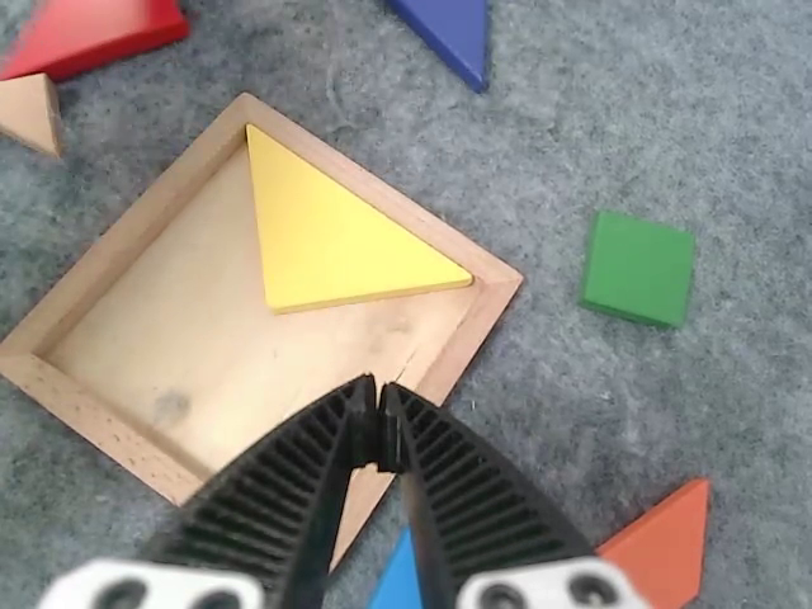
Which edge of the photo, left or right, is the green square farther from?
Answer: left
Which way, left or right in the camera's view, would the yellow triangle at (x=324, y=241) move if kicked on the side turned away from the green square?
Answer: right
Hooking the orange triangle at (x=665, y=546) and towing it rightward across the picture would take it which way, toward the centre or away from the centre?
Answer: away from the centre
